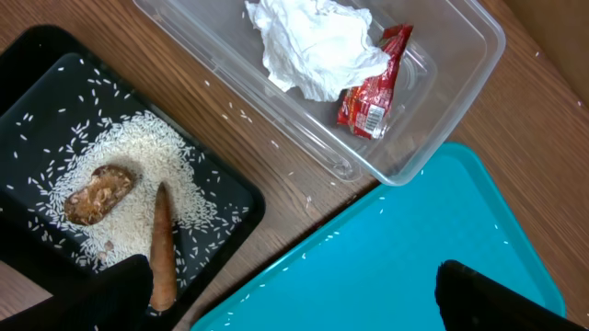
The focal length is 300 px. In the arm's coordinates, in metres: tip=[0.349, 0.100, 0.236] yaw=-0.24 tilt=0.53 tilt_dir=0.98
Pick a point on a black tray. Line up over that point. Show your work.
Black tray: pixel (46, 51)
Spot straight below the gripper: (251, 204)
Offset right in the image ≈ -0.202 m
Offset up in the image ≈ 0.150 m
Image right, in the arm's axes = (cos(yaw), sin(yaw)) = (cos(-0.24), sin(-0.24)) = (0.971, -0.238)
Image up, in the arm's axes = (-sin(yaw), cos(yaw)) = (0.238, 0.971)
Move = offset right × image right + offset up × image up = -0.202 × (0.971, -0.238) + 0.150 × (0.238, 0.971) = (-0.160, 0.194) m
Goal = tip + move = (0.349, 0.100) + (-0.160, 0.194) = (0.189, 0.294) m
Length of the move = √((-0.160)² + 0.194²) = 0.251 m
Lined up before the move (within 0.02 m)? 0.251 ≥ 0.02, so no
